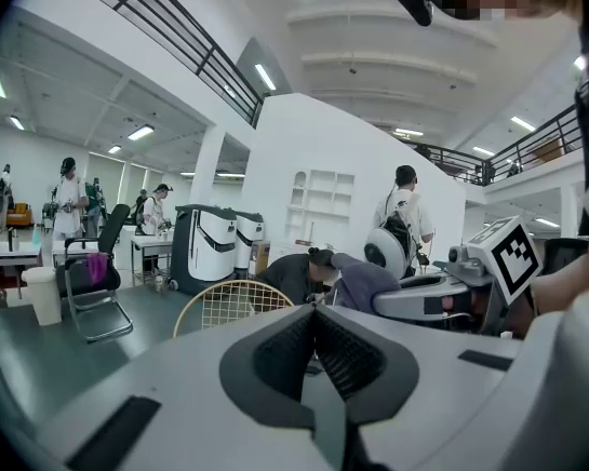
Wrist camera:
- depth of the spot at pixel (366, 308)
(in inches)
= 7.0
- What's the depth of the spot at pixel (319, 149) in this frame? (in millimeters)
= 2519
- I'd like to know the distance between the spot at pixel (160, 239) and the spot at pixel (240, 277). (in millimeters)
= 1318
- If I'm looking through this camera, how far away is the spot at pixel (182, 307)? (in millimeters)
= 1536
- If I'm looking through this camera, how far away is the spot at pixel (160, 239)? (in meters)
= 2.098
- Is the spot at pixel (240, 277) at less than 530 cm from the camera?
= Yes
